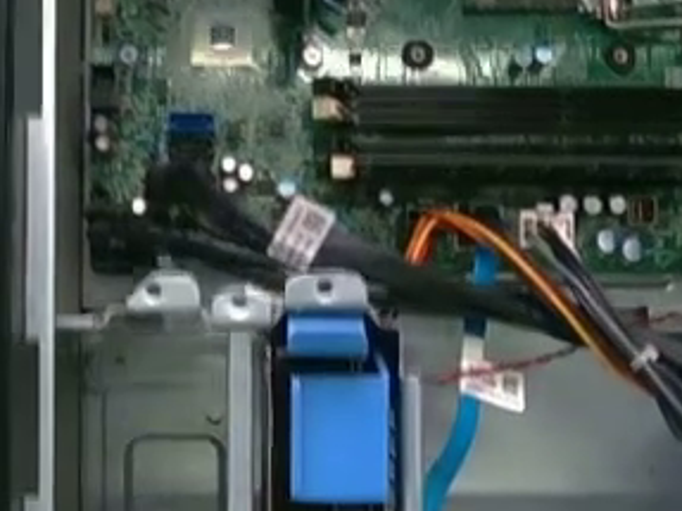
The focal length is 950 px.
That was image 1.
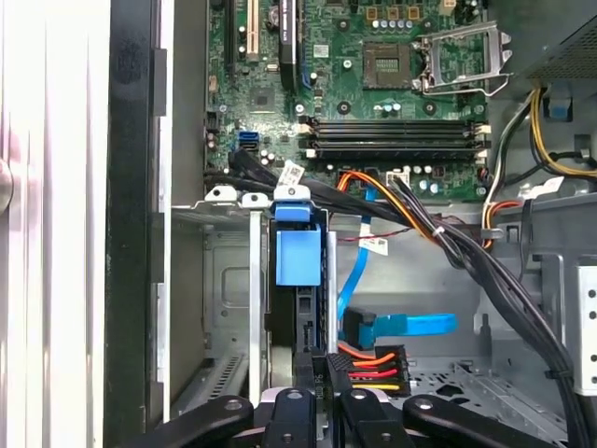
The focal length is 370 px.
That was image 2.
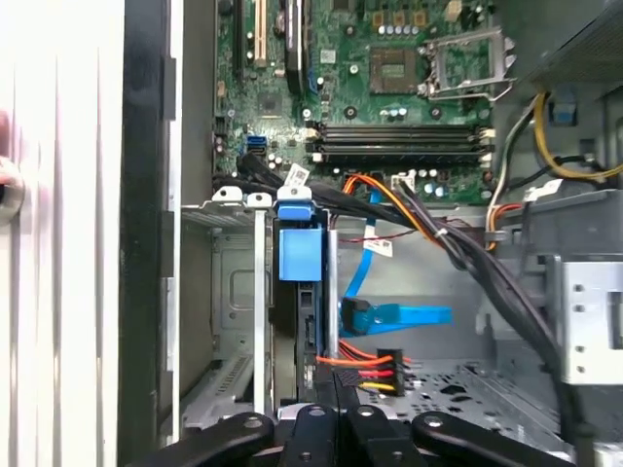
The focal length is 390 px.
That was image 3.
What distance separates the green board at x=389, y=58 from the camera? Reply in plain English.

I'd estimate 34.2 cm.

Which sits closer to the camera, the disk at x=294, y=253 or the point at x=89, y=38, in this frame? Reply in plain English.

The disk at x=294, y=253.

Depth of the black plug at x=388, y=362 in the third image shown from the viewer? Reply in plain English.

The black plug at x=388, y=362 in the third image shown sits about 20.3 cm away.

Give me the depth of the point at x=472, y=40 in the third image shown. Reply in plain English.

The depth is 33.2 cm.

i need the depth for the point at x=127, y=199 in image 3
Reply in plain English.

About 18.0 cm from the camera.

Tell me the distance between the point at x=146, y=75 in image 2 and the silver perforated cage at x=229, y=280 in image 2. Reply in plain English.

About 20.3 cm.

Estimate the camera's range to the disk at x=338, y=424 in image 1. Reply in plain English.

It's 19.8 cm away.

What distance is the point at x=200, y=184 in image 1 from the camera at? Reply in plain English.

28.6 cm or so.

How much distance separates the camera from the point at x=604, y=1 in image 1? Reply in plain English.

Around 35.5 cm.

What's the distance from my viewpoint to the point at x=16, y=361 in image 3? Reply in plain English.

35.2 cm.

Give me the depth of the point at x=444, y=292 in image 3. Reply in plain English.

It's 35.2 cm away.

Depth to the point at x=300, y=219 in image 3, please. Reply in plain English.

It's about 19.3 cm away.

